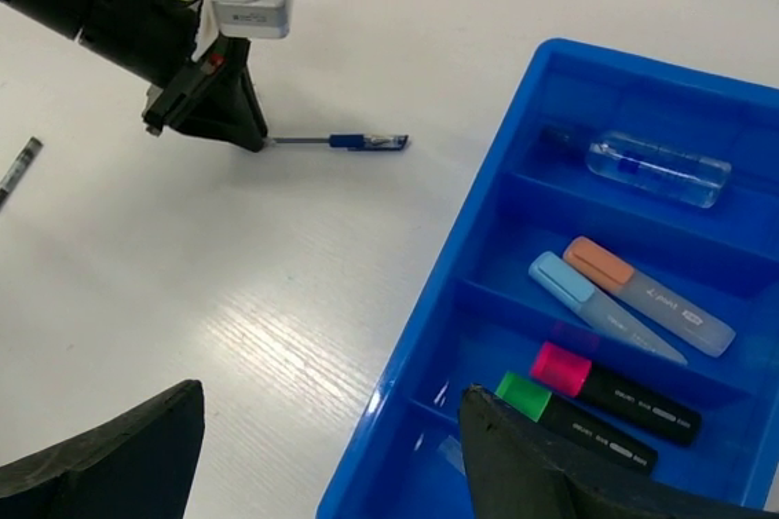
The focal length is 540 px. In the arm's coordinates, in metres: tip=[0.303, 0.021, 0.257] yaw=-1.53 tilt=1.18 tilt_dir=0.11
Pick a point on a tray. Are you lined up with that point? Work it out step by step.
Tray: pixel (408, 479)
Where the gripper would land if lowered straight down: (398, 454)
Error right in the image ≈ 0.005 m
Error up in the image ≈ -0.016 m
Image right, in the arm's axes = (cos(yaw), sin(yaw)) = (cos(-1.53), sin(-1.53)) = (0.041, -0.999)
Image up, in the arm's axes = (-sin(yaw), cos(yaw)) = (0.999, 0.041)
Move = error right * image right + error up * image up = 0.005 * (0.041, -0.999) + (-0.016) * (0.999, 0.041) = (-0.016, -0.006) m
Goal = tip + move = (0.303, 0.021) + (-0.016, -0.006) = (0.287, 0.015) m
Distance to move = sqrt((-0.016)^2 + (-0.006)^2) = 0.017 m
Lined up (within 0.02 m)? 0.017 < 0.02, so yes
